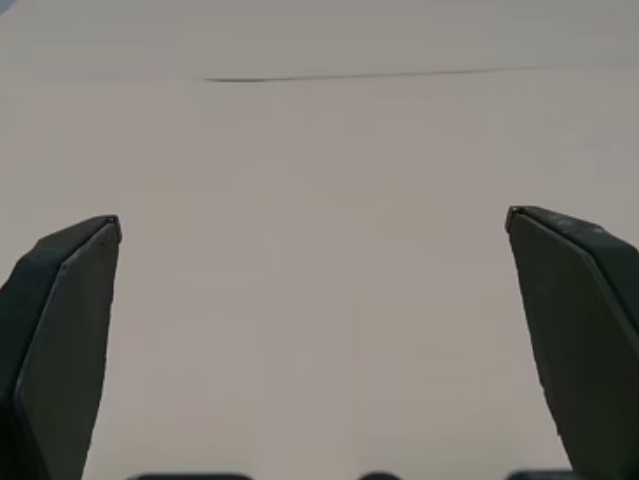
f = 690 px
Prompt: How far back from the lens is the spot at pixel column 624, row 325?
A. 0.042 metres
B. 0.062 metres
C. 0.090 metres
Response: C

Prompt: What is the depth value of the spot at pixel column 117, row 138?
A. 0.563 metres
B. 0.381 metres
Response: B

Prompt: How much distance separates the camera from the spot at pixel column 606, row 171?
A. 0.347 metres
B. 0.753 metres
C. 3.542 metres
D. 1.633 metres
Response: A

